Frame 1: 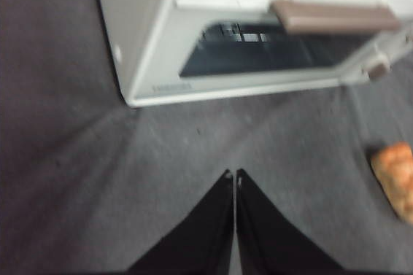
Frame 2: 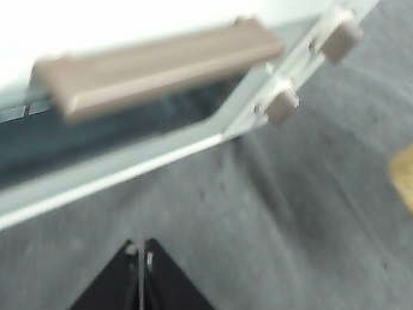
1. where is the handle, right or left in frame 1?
right
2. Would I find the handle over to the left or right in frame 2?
left
